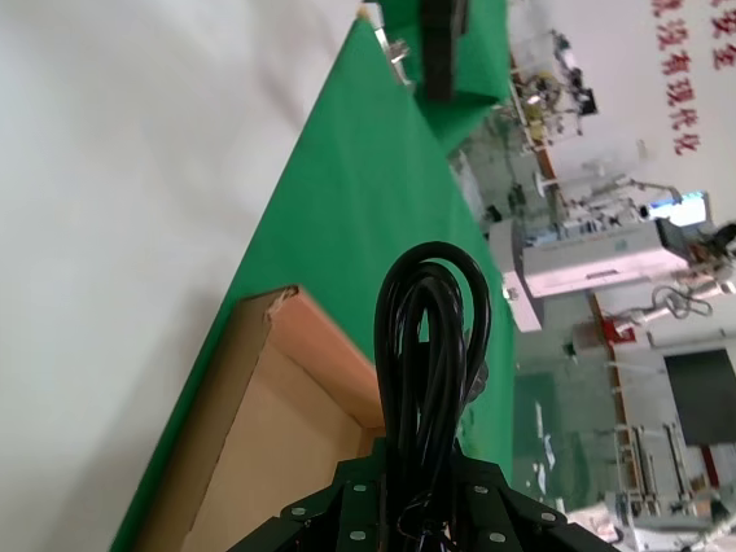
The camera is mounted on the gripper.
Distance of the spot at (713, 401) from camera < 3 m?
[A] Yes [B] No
[B] No
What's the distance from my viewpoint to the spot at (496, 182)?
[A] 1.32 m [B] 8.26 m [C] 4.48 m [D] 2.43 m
[C] 4.48 m
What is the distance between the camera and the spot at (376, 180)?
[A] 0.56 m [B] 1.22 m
[A] 0.56 m
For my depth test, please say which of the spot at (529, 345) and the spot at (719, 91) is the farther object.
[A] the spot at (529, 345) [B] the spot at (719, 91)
[B] the spot at (719, 91)
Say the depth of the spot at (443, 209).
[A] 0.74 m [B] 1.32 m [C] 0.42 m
[A] 0.74 m
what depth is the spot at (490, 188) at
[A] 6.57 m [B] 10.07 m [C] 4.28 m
[C] 4.28 m
